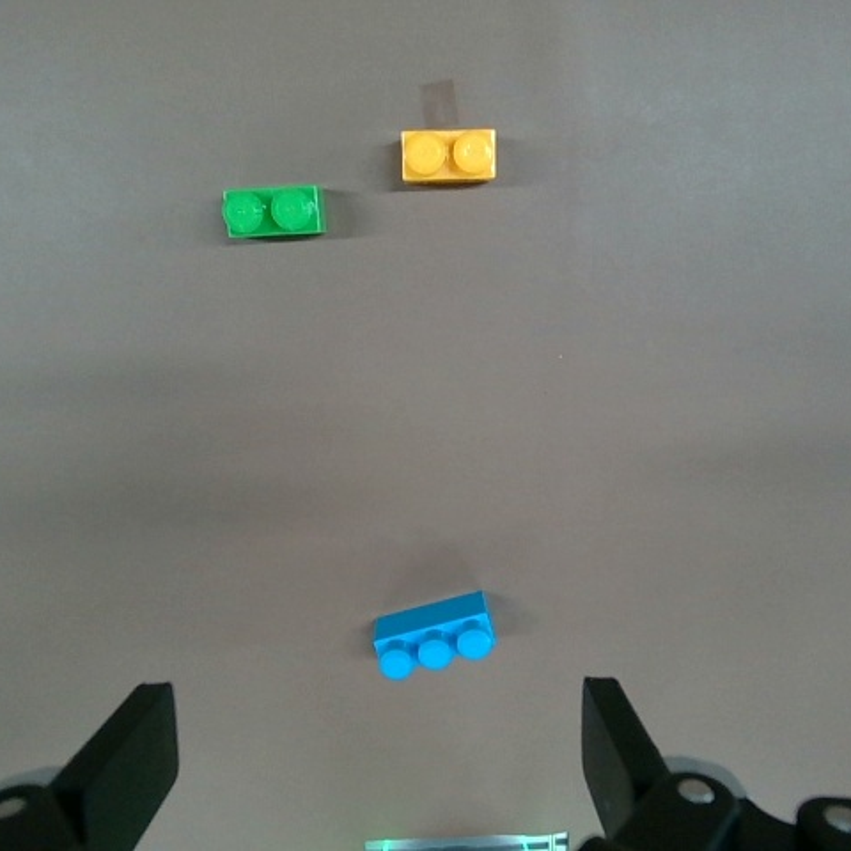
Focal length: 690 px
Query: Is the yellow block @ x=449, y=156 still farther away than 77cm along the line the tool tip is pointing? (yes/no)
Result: no
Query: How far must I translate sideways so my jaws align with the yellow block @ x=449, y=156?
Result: About 2.5cm right, I think.
